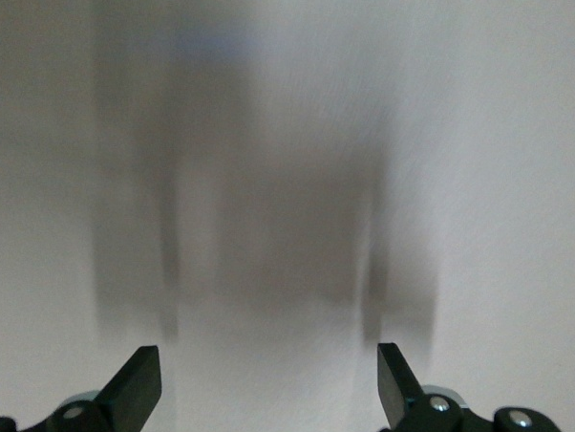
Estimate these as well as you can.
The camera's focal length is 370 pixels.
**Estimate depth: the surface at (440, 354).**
The camera is separated from the surface at (440, 354) by 16.5 centimetres.

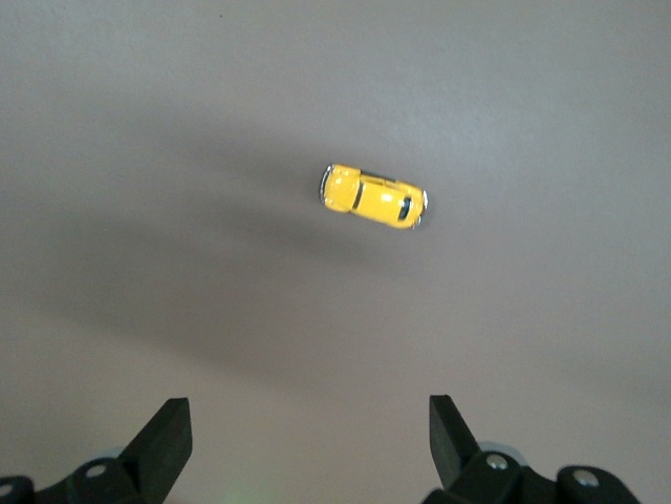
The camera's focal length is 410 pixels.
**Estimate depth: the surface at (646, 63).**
The camera is separated from the surface at (646, 63) by 38.7 centimetres.

